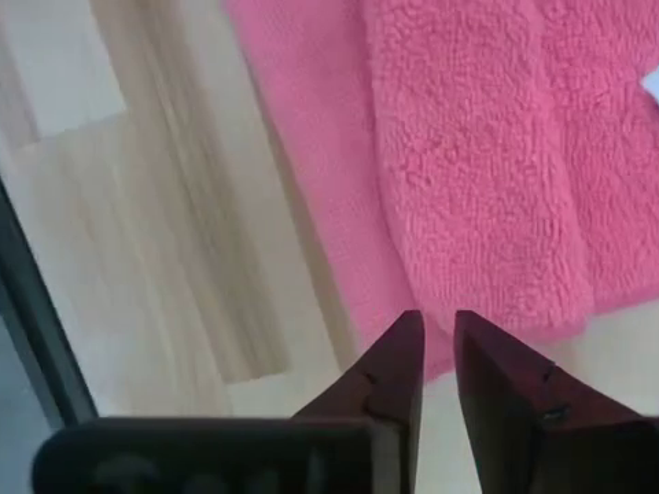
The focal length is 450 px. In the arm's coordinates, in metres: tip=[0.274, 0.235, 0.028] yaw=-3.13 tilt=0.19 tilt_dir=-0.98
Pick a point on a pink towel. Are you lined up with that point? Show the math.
Pink towel: pixel (504, 163)
Where the gripper would land: (441, 285)
Offset right in the picture ≈ 0.018 m
Offset up in the picture ≈ 0.039 m
Picture right, in the arm's axes = (cos(yaw), sin(yaw)) = (cos(-3.13), sin(-3.13)) = (-1.000, -0.012)
Picture up, in the arm's axes = (-sin(yaw), cos(yaw)) = (0.012, -1.000)
Move = offset right × picture right + offset up × picture up = 0.018 × (-1.000, -0.012) + 0.039 × (0.012, -1.000) = (-0.018, -0.039) m
Goal = tip + move = (0.274, 0.235) + (-0.018, -0.039) = (0.256, 0.196) m
Distance to move = √((-0.018)² + (-0.039)²) = 0.043 m
Lined up (within 0.02 m)? 0.043 ≥ 0.02, so no
